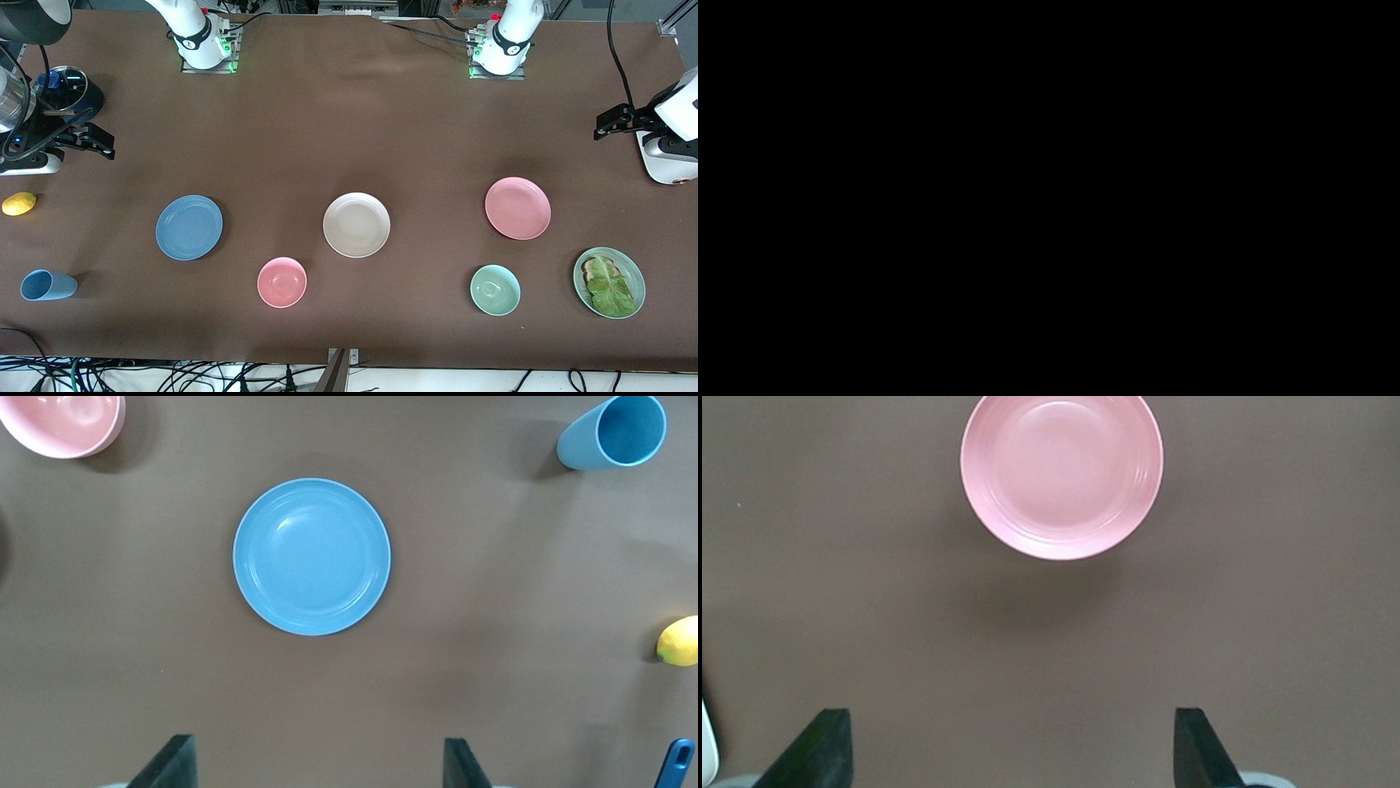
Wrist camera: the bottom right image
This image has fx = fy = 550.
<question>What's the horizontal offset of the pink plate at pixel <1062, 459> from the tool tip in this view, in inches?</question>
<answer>1 inch right.</answer>
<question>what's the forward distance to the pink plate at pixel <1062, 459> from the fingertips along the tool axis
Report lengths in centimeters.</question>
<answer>40 centimeters.</answer>
